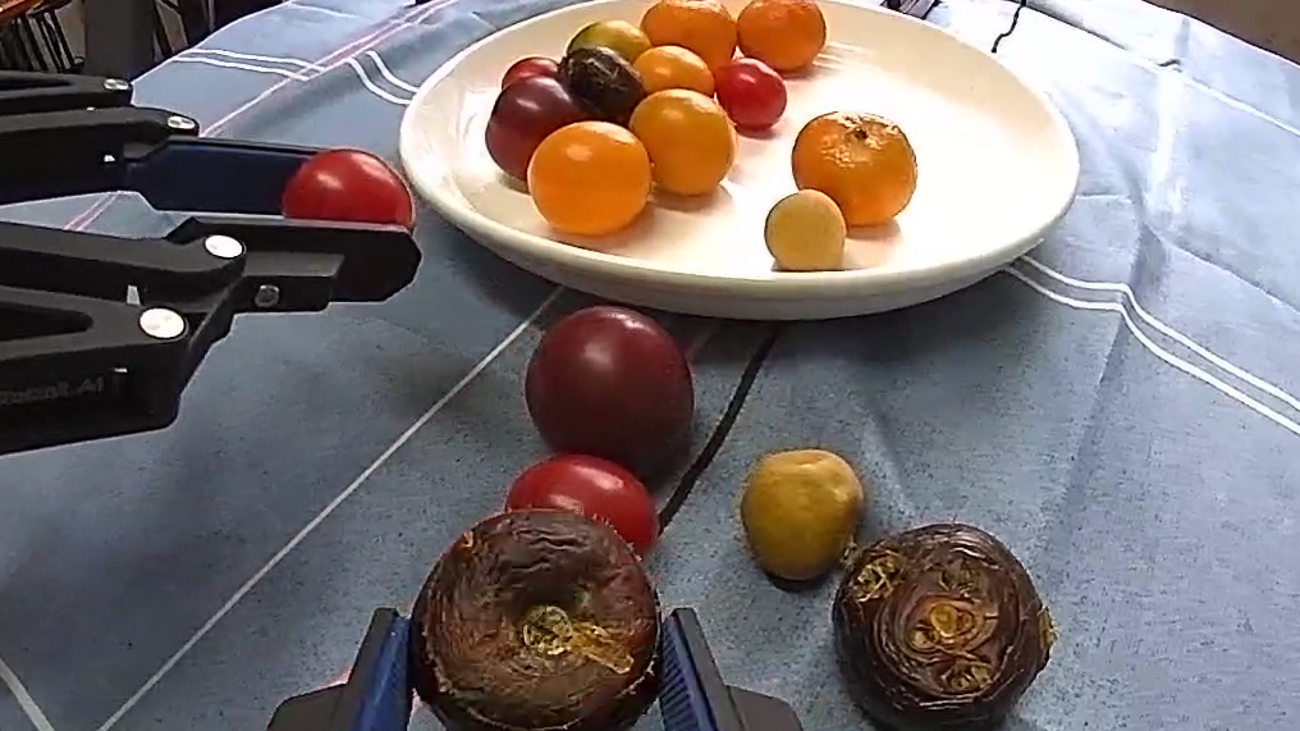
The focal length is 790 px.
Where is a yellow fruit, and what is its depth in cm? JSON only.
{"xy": [801, 515], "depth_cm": 15.6}
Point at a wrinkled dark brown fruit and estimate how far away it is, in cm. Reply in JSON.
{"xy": [535, 647], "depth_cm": 11.5}
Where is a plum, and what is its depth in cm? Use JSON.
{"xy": [608, 392], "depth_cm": 17.6}
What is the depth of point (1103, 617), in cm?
14.4
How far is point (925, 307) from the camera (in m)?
0.220
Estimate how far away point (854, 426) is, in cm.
18.2
